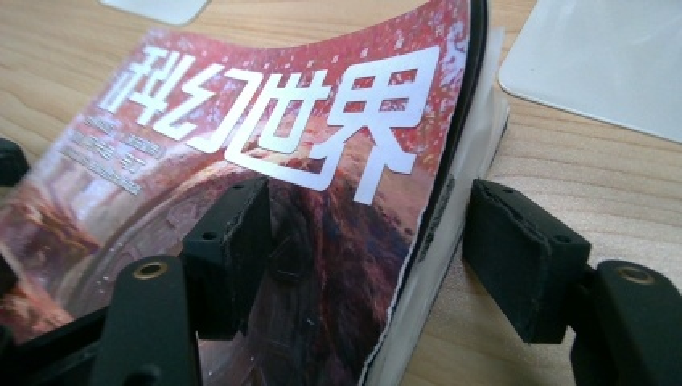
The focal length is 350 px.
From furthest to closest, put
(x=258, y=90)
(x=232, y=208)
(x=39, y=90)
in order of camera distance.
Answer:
(x=39, y=90), (x=258, y=90), (x=232, y=208)

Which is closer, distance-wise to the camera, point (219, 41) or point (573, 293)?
point (573, 293)

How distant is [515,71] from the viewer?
12.6 centimetres

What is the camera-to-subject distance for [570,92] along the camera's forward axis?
11.8 centimetres

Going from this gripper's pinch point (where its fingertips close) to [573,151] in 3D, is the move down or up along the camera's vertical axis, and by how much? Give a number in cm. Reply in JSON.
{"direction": "up", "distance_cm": 1.9}

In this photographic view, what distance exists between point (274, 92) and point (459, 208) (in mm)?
96

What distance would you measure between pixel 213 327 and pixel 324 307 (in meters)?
0.040

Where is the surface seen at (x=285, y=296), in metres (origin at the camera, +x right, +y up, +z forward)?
(-0.015, -0.029, 0.096)

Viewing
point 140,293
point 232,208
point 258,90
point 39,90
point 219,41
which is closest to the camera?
point 140,293

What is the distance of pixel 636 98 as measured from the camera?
4.38 inches

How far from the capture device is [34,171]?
171mm

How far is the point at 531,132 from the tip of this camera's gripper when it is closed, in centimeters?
6.1

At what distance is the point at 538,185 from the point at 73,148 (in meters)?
0.204

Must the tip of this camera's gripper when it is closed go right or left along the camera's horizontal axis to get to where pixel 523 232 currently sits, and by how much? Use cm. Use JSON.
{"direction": "right", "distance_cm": 2.8}

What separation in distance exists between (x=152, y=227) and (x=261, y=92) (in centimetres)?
7.2

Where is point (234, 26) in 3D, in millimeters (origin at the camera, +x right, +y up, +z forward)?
(-54, 84, 177)

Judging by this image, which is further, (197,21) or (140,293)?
(197,21)

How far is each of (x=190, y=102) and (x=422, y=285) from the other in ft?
0.435

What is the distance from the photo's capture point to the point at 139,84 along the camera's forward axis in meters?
0.177

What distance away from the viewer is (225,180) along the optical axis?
13.1 centimetres

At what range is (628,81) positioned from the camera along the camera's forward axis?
0.114m

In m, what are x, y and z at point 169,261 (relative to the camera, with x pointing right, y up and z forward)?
(-0.033, -0.013, 0.067)

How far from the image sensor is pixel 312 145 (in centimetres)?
12.4

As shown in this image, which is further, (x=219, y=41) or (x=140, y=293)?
(x=219, y=41)

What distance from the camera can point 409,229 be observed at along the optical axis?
92 mm

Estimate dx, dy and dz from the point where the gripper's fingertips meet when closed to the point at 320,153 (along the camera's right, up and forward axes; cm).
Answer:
(-1.5, 2.0, 0.7)

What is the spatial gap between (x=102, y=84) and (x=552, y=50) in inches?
8.38
